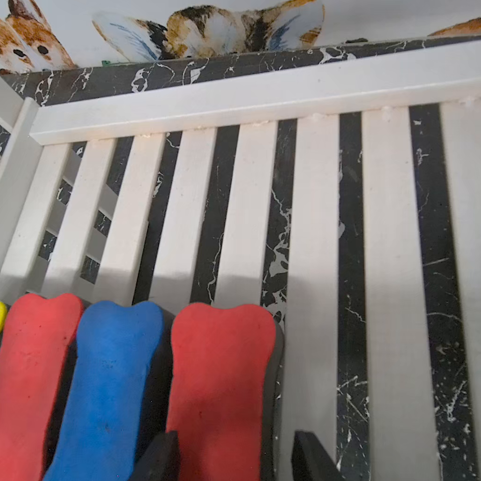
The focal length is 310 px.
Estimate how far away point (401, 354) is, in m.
0.110
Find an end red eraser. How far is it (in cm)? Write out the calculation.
Location: (220, 373)
Edge pixels: (166, 422), (274, 427)
Size in pixels = √((274 - 166)² + (427 - 422)²) = 108 px
Real size ≈ 3.4 cm
Depth = focal length · real size / size in pixels = 310 · 3.4 / 108 = 9.8 cm
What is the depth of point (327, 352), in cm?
11.6
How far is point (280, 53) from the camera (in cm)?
35.7
